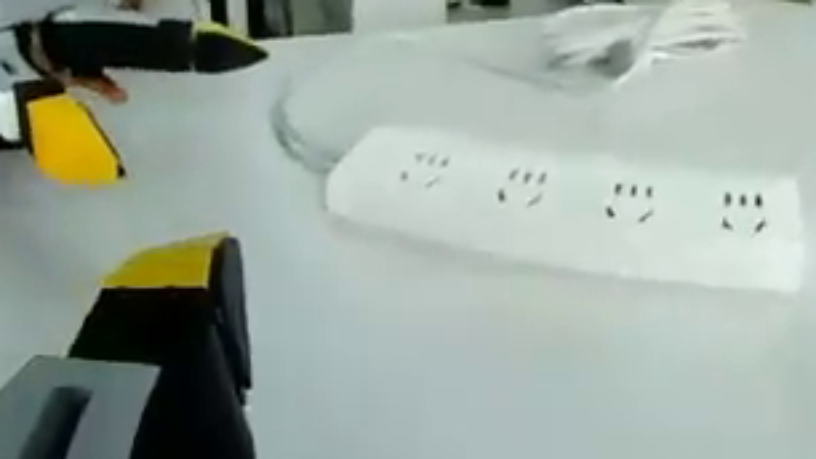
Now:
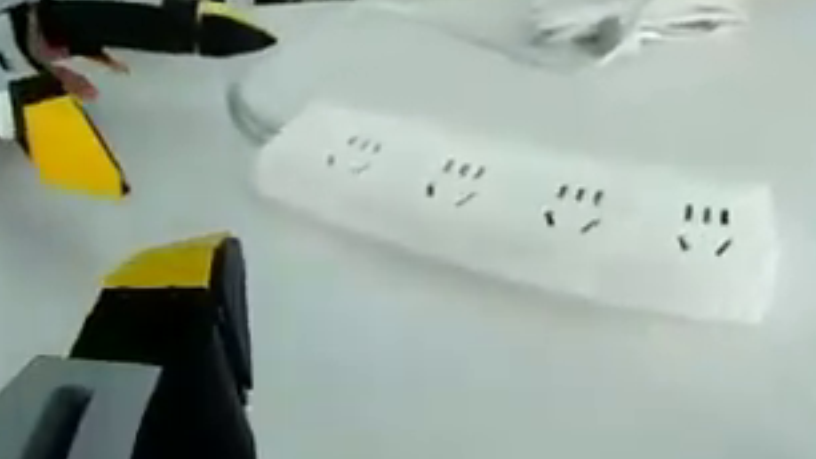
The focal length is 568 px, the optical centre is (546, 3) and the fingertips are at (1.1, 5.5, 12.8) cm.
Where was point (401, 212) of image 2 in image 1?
[458, 225]
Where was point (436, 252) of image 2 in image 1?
[474, 257]
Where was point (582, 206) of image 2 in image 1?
[612, 214]
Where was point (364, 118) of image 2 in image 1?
[421, 140]
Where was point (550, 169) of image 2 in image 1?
[582, 183]
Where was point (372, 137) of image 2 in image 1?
[432, 156]
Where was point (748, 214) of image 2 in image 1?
[779, 202]
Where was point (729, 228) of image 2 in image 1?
[763, 210]
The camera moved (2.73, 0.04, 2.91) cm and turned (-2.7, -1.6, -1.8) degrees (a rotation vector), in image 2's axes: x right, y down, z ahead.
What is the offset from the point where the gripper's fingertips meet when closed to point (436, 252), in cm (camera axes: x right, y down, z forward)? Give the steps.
In image 1: (474, 257)
Lens distortion: too large to triangulate
Depth ~ 18.9 cm
Right of the camera ~ -4.0 cm
Down from the camera ~ 9.0 cm
From the fingertips = (right, down, depth) - fingertips = (-4.0, 9.0, 18.9) - (1.1, 5.5, 12.8) = (-5.1, 3.5, 6.1) cm
If I closed now, would that point be between the fingertips? no
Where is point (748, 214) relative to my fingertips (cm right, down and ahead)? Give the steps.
In image 1: (779, 202)
Lens distortion: too large to triangulate
Depth ~ 17.6 cm
Right of the camera ~ 6.9 cm
Down from the camera ~ 7.2 cm
From the fingertips = (right, down, depth) - fingertips = (6.9, 7.2, 17.6) - (1.1, 5.5, 12.8) = (5.8, 1.7, 4.8) cm
If I closed now, would that point be between the fingertips? no
